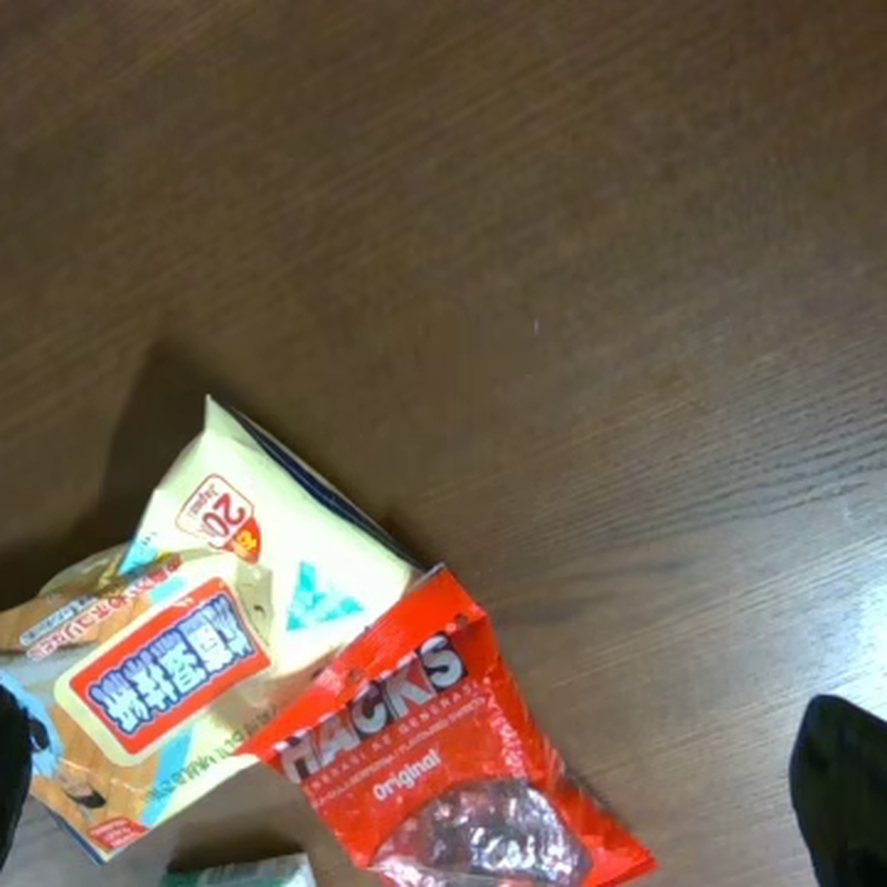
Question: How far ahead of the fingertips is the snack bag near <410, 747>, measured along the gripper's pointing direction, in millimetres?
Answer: ~163 mm.

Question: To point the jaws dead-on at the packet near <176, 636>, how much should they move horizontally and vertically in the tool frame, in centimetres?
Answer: 9.3 cm to the left, 13.2 cm down.

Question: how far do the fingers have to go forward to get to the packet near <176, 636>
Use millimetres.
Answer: ~184 mm.

